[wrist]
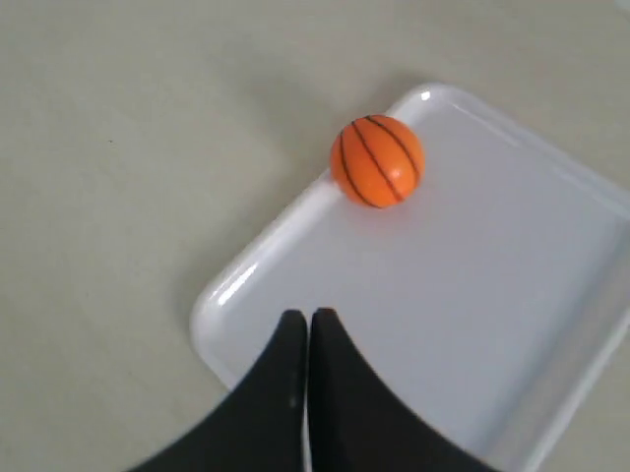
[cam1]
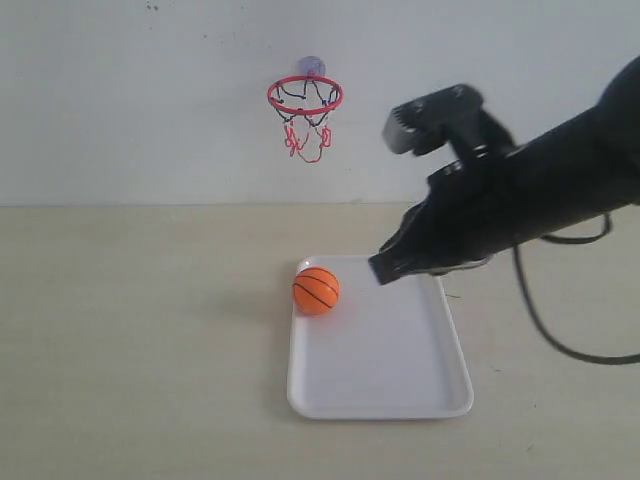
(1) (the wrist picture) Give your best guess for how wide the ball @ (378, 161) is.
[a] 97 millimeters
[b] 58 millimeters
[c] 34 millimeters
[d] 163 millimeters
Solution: [b]
